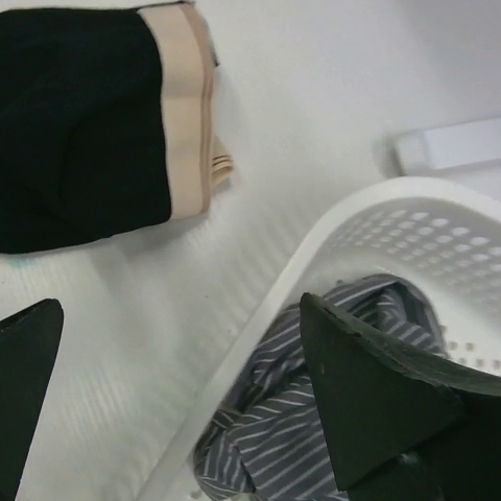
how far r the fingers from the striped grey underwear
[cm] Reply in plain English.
Measured from the fingertips, the striped grey underwear is 11.8 cm away.
